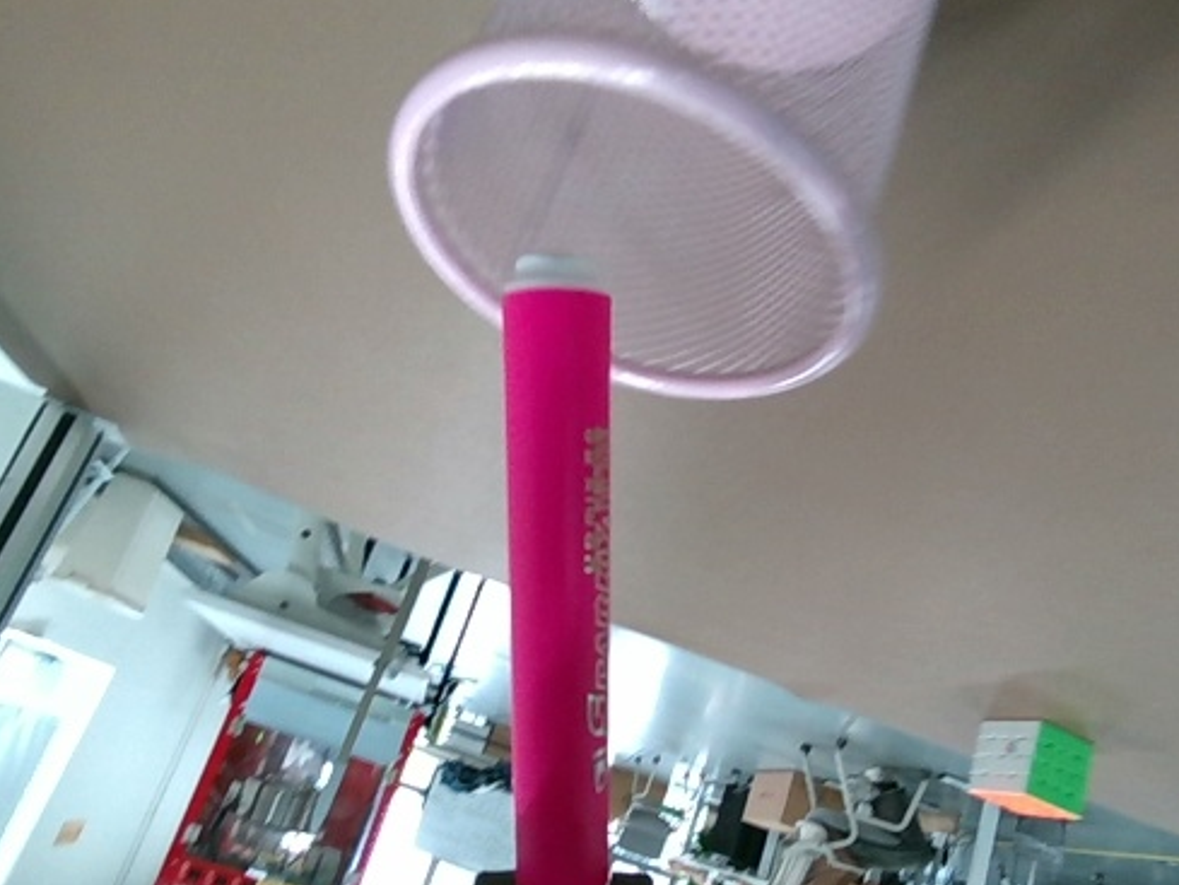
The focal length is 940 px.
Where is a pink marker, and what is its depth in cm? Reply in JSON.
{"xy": [555, 314], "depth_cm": 12.6}
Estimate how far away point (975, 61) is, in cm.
21.2
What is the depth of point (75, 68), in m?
0.315
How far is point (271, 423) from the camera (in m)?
0.606
